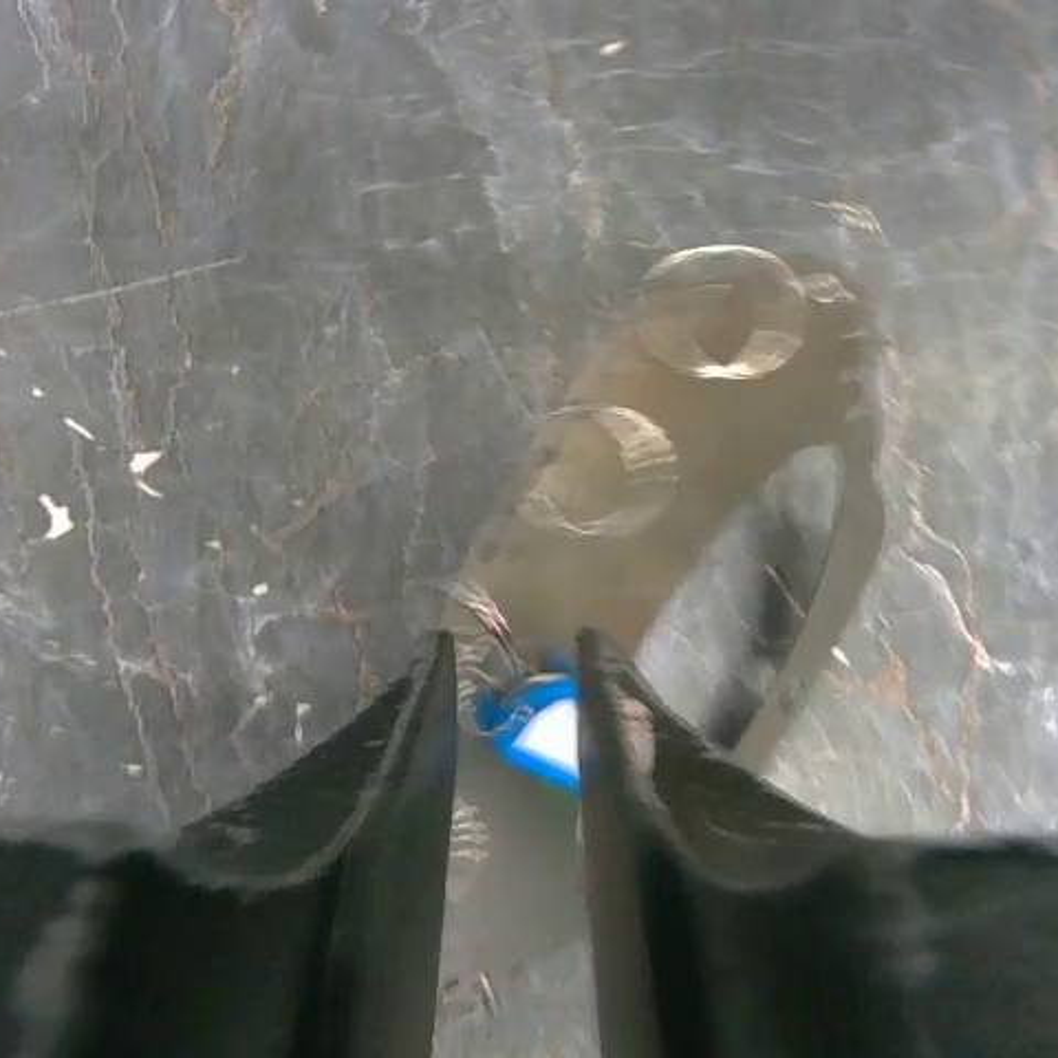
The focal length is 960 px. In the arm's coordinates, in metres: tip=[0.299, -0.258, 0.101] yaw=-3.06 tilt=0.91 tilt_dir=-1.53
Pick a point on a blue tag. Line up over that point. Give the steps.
Blue tag: pixel (527, 717)
Going straight down, the gripper lands at: (499, 616)
Error right in the image: about 0.004 m
Error up in the image: about -0.017 m
Image right, in the arm's axes = (cos(yaw), sin(yaw)) = (cos(-3.06), sin(-3.06)) = (-0.997, -0.082)
Image up, in the arm's axes = (-sin(yaw), cos(yaw)) = (0.082, -0.997)
Move = error right * image right + error up * image up = 0.004 * (-0.997, -0.082) + (-0.017) * (0.082, -0.997) = (-0.005, 0.017) m
Target = tip + move = (0.299, -0.258) + (-0.005, 0.017) = (0.294, -0.241) m
Length of the move = sqrt((-0.005)^2 + 0.017^2) = 0.018 m
Lined up before the move (within 0.02 m)? 0.018 < 0.02, so yes
